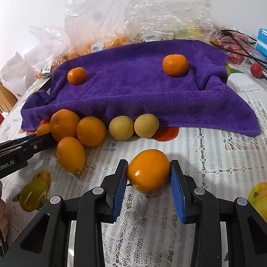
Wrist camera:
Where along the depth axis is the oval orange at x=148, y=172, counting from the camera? roughly 98 millimetres
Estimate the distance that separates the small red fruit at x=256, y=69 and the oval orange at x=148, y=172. roughly 254 millimetres
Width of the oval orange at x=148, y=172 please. roughly 34 millimetres
